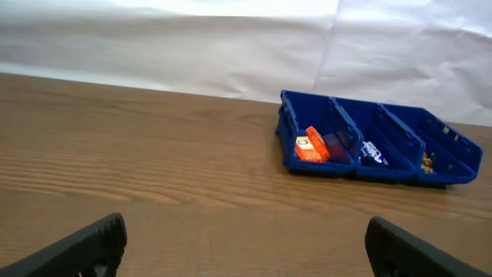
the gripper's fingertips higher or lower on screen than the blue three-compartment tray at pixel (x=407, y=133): lower
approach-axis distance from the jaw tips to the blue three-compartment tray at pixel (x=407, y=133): 30.4 cm
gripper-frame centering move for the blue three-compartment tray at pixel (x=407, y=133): 24.8 cm right, 9.5 cm down
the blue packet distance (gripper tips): 37.1 cm
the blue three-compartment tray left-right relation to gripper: right
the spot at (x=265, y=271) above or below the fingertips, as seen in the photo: below
